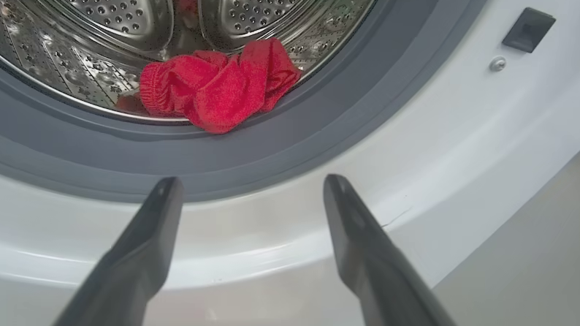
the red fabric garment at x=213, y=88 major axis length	5 inches
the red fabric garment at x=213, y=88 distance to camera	9 inches
